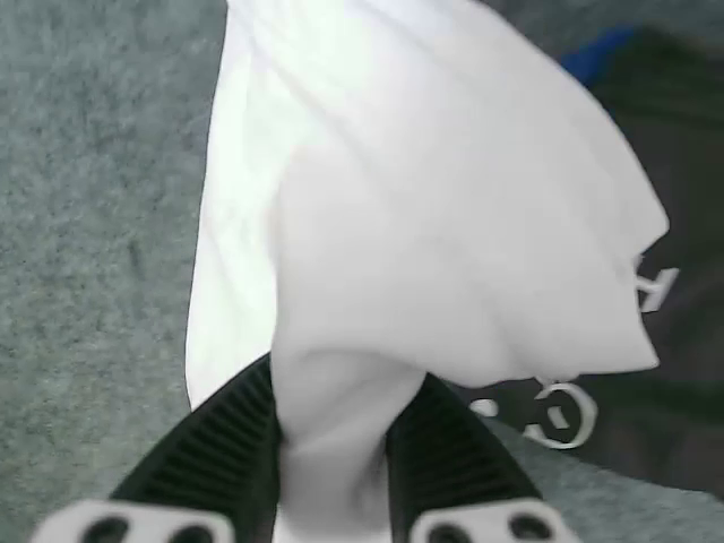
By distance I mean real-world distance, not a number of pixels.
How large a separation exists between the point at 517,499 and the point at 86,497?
273mm

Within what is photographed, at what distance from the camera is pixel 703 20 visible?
0.713 ft

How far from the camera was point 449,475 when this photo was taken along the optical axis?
88mm

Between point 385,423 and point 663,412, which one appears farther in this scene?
point 663,412

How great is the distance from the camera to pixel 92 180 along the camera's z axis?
24.2cm

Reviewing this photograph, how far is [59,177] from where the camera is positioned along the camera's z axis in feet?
0.796

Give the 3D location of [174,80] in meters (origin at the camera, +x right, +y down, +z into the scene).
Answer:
(-0.090, -0.087, 0.232)

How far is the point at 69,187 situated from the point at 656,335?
0.881 ft

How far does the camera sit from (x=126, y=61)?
9.11 inches

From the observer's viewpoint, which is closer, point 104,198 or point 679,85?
point 679,85

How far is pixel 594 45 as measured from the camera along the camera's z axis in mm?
212

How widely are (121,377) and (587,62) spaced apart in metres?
0.258

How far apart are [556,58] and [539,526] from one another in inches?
7.97

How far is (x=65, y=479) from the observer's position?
27.2 cm

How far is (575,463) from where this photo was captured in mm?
259

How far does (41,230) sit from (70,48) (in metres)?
0.086

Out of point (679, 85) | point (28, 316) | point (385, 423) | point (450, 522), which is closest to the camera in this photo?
point (450, 522)

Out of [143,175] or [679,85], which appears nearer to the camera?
[679,85]

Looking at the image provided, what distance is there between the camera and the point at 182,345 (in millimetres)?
256

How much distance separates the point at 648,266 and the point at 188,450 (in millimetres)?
180

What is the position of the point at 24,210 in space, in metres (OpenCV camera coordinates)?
(-0.168, -0.030, 0.246)

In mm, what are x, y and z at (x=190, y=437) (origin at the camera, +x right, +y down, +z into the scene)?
(-33, 30, 92)

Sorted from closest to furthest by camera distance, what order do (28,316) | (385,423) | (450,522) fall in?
1. (450,522)
2. (385,423)
3. (28,316)
